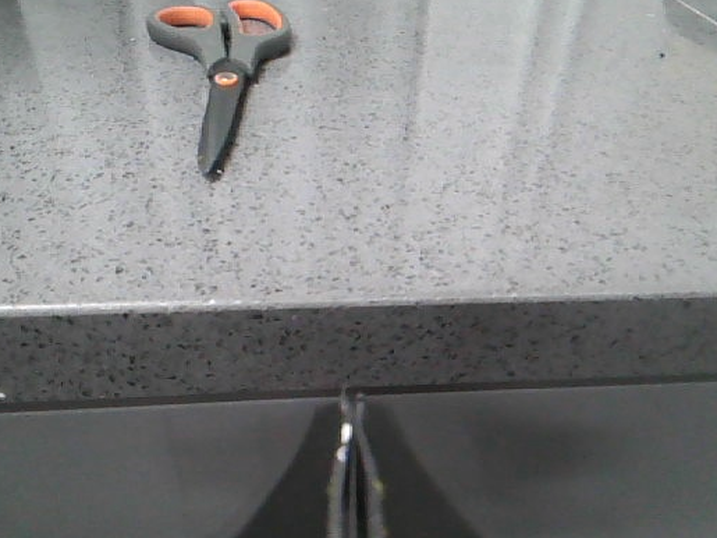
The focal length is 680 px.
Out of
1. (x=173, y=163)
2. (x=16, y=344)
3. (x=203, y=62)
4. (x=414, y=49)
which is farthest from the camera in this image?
(x=414, y=49)

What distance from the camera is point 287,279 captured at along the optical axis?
22.6 cm

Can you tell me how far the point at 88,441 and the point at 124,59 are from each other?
0.702 feet

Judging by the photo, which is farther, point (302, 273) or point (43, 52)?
point (43, 52)

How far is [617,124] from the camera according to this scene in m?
0.336

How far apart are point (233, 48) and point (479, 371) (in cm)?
22.0

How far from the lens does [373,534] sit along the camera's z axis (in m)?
0.075

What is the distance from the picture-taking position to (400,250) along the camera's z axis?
0.796 ft

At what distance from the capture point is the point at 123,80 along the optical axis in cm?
34.1

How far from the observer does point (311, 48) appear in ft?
1.304

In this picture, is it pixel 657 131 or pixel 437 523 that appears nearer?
pixel 437 523

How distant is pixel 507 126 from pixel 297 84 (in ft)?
0.358

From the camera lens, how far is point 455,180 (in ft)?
0.933

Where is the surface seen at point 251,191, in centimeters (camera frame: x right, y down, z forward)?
(-4.2, -3.0, 26.7)

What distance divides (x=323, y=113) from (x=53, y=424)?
18.1cm

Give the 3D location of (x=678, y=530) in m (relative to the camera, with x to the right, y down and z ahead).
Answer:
(0.139, 0.113, 0.304)

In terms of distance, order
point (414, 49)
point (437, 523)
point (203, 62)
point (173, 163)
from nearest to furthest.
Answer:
point (437, 523) < point (173, 163) < point (203, 62) < point (414, 49)

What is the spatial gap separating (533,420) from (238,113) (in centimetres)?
18.6

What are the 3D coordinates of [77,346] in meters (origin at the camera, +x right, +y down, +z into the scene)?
(-0.088, 0.024, 0.215)

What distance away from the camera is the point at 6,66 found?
13.47 inches

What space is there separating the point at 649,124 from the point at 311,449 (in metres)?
0.301

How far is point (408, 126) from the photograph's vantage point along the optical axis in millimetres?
322

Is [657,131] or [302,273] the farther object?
[657,131]
